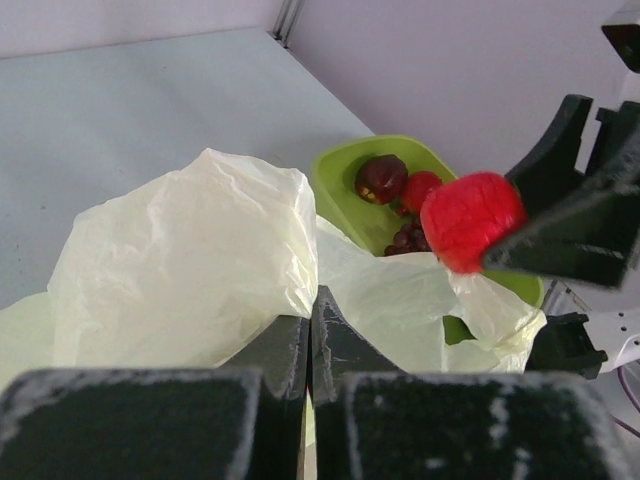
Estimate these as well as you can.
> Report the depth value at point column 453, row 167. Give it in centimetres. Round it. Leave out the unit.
86
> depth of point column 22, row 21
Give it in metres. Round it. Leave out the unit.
0.57
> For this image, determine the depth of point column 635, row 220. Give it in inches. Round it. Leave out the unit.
10
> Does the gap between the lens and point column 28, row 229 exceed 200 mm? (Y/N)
Y.
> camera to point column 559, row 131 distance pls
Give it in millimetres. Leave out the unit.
307
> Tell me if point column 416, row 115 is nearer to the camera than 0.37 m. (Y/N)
N.
